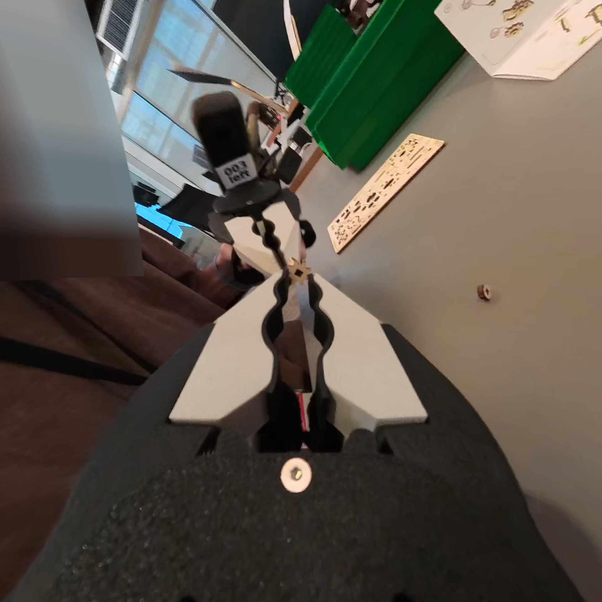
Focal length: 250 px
### From where this photo was taken, how far away is the surface at (320, 232)?
Options: 0.10 m | 0.21 m | 0.44 m
0.44 m

### Report the depth value at the surface at (215, 398).
Options: 0.07 m | 0.12 m | 0.04 m
0.07 m

### which of the surface at (397, 13) and the surface at (287, 192) does the camera see from farther away
Options: the surface at (397, 13) | the surface at (287, 192)
the surface at (397, 13)

### For the surface at (219, 299) and the surface at (377, 409), which is farther from the camera?
Options: the surface at (219, 299) | the surface at (377, 409)
the surface at (219, 299)

### what depth is the surface at (155, 283) at
Options: 0.56 m | 0.34 m
0.34 m

